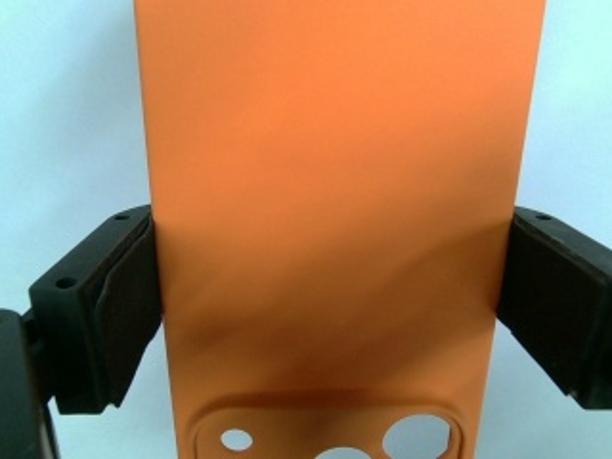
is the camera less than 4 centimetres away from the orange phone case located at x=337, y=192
No

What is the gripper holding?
An orange phone case.

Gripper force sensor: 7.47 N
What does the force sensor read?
7.47 N

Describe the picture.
An orange phone case with camera cutouts sits between two black gripper fingers against a plain pale background.

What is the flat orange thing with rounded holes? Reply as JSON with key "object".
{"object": "phone case"}

